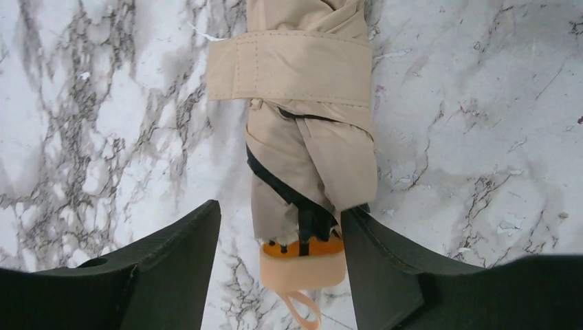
(1) What's the approach-axis offset to the tan strap located at 268,64 from the fingertips? Measure in cm. Return JSON.
Solution: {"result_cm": 4.0}
(2) Going 6 cm along the direction the fingers point: short of the umbrella still? Return JSON.
Solution: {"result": false}
